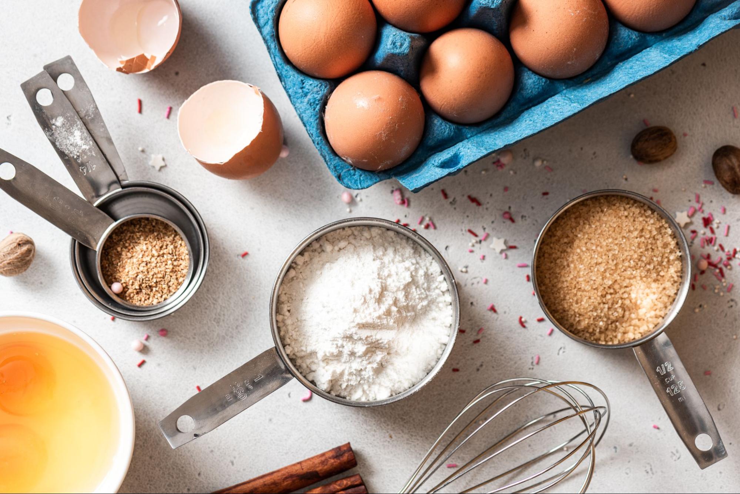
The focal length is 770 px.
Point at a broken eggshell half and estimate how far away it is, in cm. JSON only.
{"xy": [231, 129], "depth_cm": 35.2}
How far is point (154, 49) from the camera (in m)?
0.36
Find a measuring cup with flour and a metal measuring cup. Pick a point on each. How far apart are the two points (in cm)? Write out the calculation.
Measuring cup with flour: pixel (343, 326), depth ≈ 32.9 cm
Metal measuring cup: pixel (281, 364), depth ≈ 33.3 cm
Gap in the image plane ≈ 3.2 cm
Depth gap = 33.3 − 32.9 = 0.4 cm
Distance = √(gap in the image plane² + depth gap²) = √(3.2² + 0.4²) = 3.2 cm
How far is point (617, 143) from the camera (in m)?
0.37
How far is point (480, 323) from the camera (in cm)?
37.1
